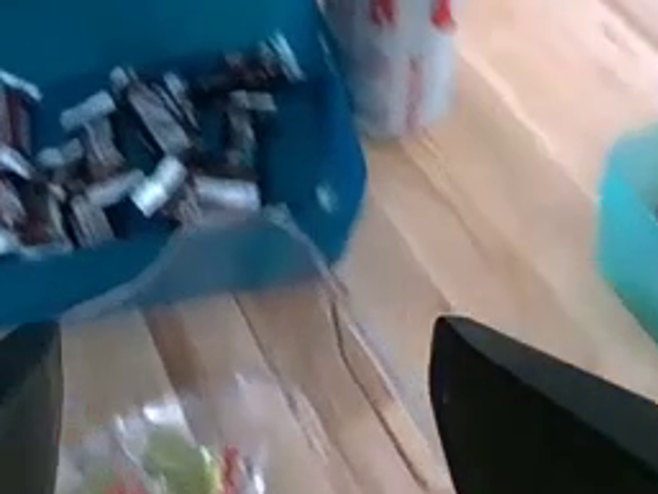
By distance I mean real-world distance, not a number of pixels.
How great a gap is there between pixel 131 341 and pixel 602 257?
0.717ft

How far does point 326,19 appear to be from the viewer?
398 mm

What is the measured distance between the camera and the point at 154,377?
37.9cm

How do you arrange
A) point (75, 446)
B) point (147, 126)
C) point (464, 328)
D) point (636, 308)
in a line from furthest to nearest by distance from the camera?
point (147, 126)
point (636, 308)
point (75, 446)
point (464, 328)

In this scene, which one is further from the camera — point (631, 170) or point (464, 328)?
point (631, 170)

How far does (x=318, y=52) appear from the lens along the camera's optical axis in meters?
0.424

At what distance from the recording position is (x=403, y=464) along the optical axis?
0.360 metres

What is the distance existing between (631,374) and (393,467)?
0.109 meters

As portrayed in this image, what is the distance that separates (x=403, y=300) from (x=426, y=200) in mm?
58

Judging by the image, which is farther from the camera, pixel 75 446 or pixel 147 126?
pixel 147 126

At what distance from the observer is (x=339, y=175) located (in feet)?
1.286

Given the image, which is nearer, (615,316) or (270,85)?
(615,316)

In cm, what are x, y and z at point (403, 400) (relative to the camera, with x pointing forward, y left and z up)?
(37.5, -3.0, -6.6)

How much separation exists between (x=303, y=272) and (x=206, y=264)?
0.166 ft

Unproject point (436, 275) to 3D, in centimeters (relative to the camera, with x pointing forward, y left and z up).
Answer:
(40.8, -4.8, -1.3)

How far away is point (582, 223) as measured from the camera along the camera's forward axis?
1.388 feet

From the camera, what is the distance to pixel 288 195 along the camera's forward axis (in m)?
0.424

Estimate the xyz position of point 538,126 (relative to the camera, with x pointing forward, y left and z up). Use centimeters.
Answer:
(45.5, -10.6, 6.3)

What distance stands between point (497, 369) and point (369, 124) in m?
0.350

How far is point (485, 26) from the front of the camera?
1.625ft

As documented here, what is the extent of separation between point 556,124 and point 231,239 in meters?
0.198

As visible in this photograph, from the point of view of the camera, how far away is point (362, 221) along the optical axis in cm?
42.5

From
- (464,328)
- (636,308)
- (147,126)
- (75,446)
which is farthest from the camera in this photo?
(147,126)
